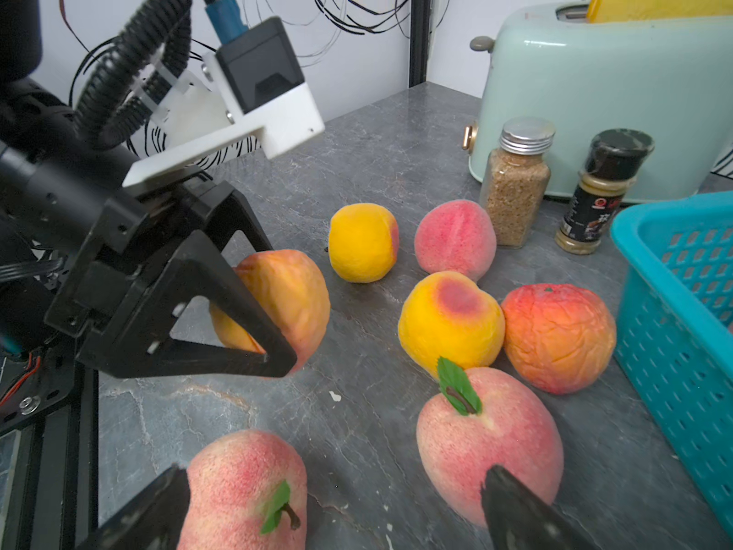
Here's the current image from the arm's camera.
For a straight-on approach to the ribbed metal lid located at [529, 132], shift the end effector 17 centimeters to the right and 7 centimeters up.
With the gripper as reference, the teal basket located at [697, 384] sits to the right.
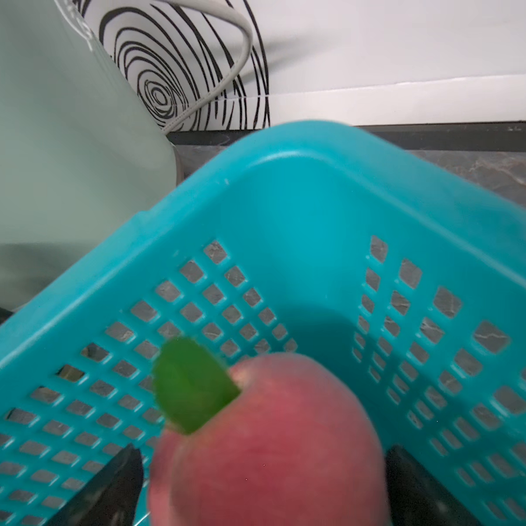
For a straight-on approach to the teal basket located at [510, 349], shift the end effector 5 centimeters to the right and 4 centimeters up.
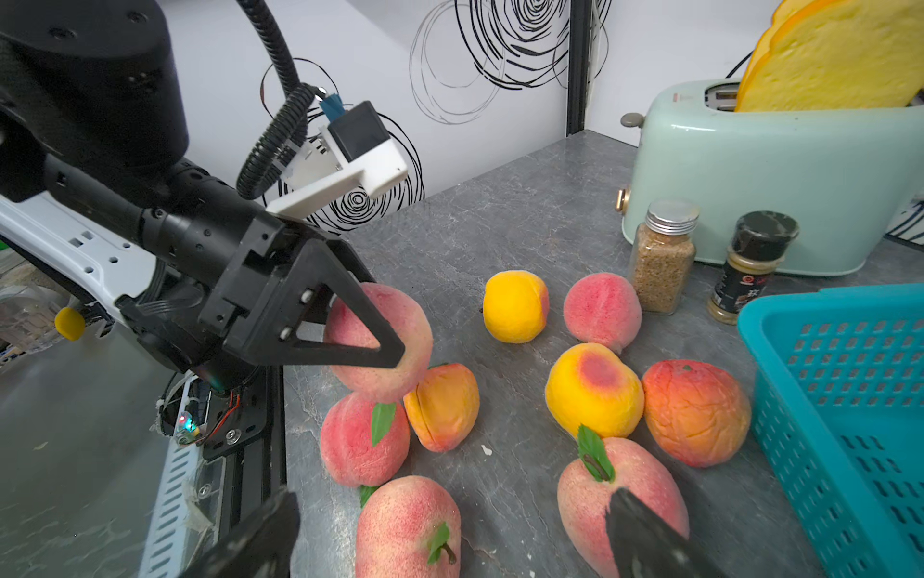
For a straight-on approach to the toaster, shift the end effector 33 centimeters to the right and 5 centimeters up.
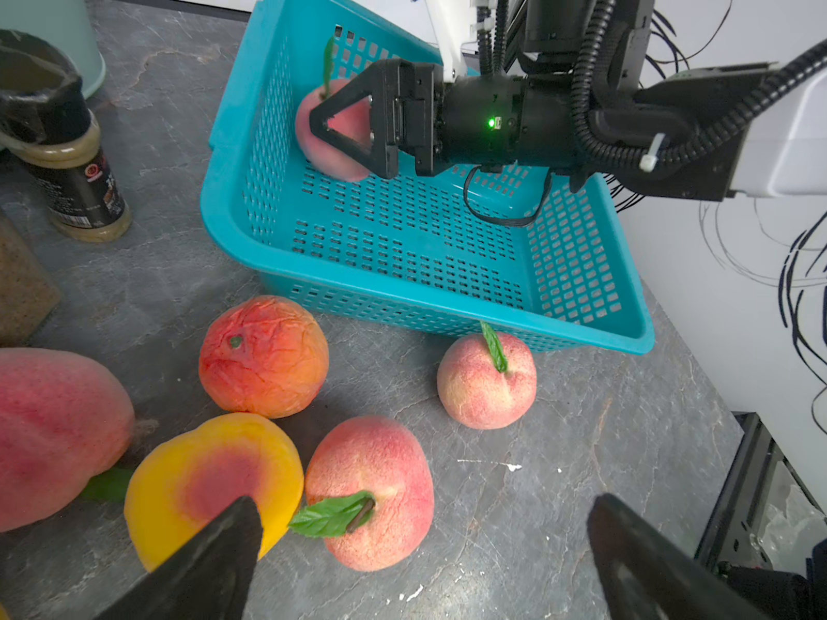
For a straight-on approach to the brown-filled jar located at [14, 72], shift the end effector 18 centimeters to the left and 11 centimeters up.
